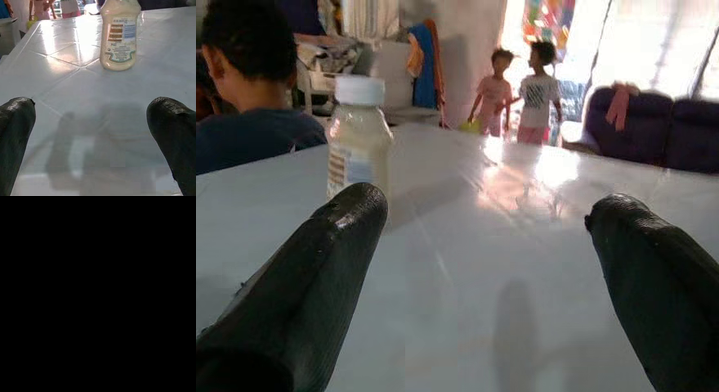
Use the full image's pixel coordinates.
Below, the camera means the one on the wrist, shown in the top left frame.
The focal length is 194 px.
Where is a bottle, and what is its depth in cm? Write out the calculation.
Pixel: (119, 29)
Edge pixels: (102, 26), (137, 27)
Size in pixels = √((137 - 102)² + (27 - 26)²) = 35 px
Real size ≈ 5.2 cm
Distance = focal length × real size / size in pixels = 194 × 5.2 / 35 = 28.8 cm
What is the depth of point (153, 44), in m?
0.44
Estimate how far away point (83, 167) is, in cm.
18.0
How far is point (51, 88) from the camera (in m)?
0.32
